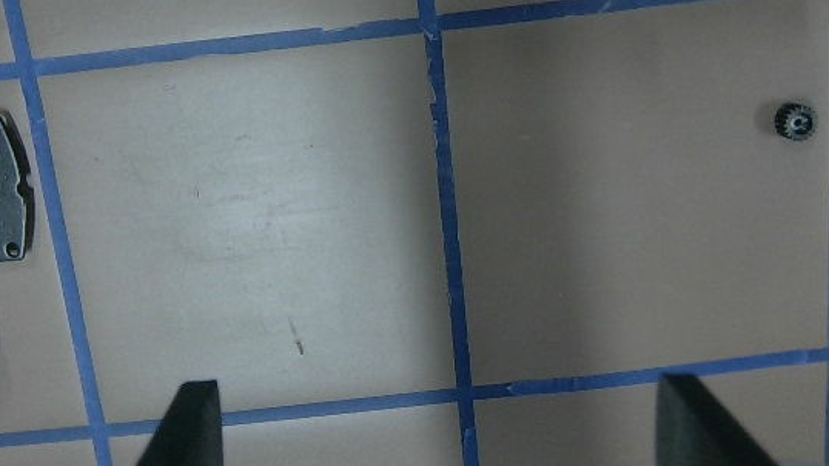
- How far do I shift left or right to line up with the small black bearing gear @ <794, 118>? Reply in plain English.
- 23.3 cm right, approximately.
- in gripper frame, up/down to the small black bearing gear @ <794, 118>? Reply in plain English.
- Jog 3.8 cm up.
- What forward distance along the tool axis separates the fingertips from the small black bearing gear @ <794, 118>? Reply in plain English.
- That'd be 27.2 cm.
